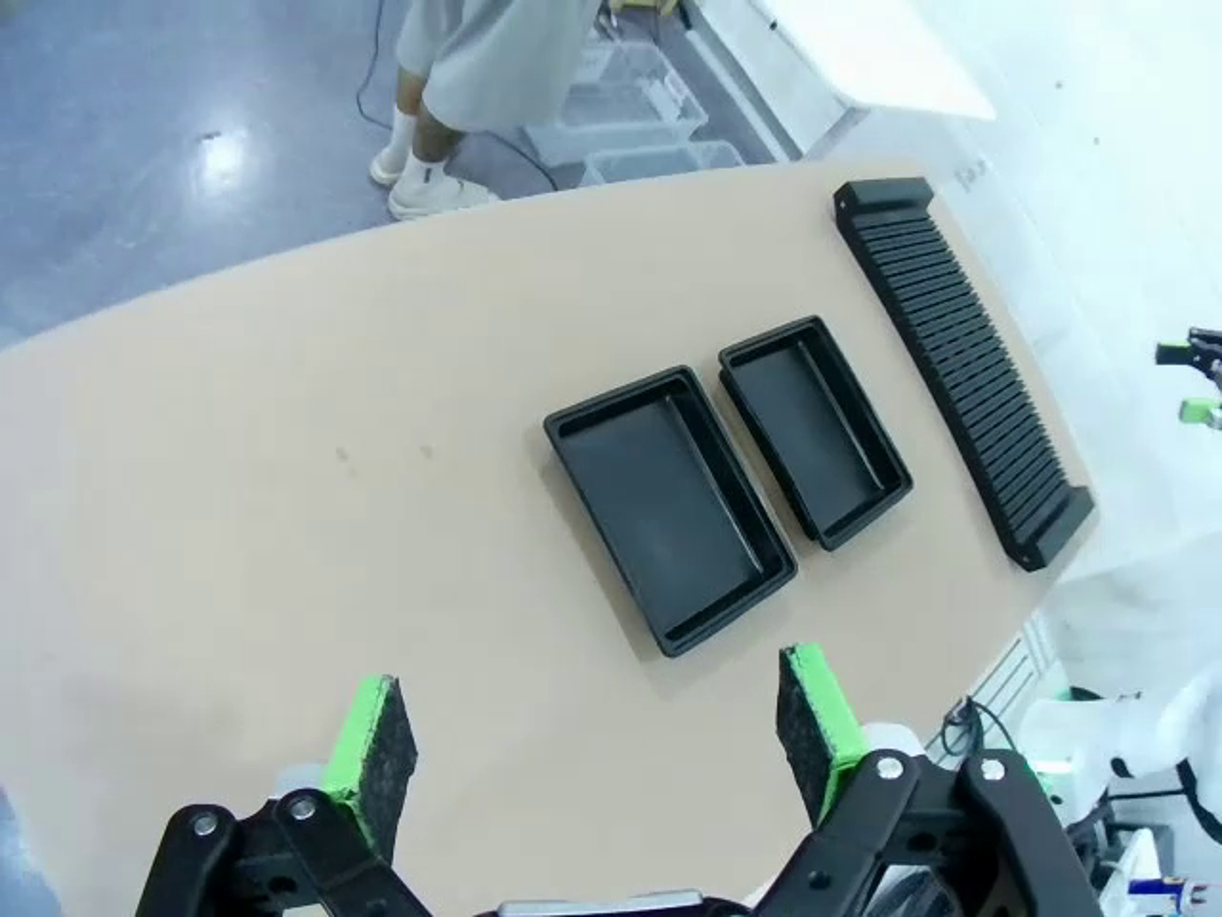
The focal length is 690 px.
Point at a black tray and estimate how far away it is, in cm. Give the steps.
Location: (697, 549)
Edges: (614, 392), (735, 618)
Apparent size = sqrt((735 - 614)^2 + (618 - 392)^2) = 256 px
Physical size ≈ 18.8 cm
Distance from the camera = focal length * physical size / apparent size = 690 * 18.8 / 256 = 50.7 cm
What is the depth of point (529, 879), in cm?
39.7
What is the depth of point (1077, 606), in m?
1.78
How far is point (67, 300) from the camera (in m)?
1.15
